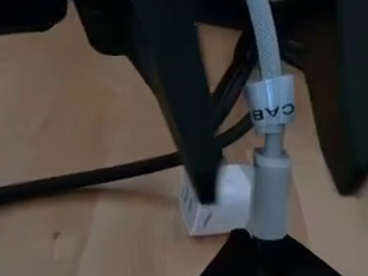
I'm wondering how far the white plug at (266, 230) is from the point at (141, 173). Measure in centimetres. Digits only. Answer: 16.5
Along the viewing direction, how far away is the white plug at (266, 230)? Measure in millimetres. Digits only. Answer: 96
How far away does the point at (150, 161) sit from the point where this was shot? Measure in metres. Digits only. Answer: 0.257
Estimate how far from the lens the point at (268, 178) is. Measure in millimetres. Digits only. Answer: 95
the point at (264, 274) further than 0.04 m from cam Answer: yes
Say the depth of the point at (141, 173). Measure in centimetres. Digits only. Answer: 25.5
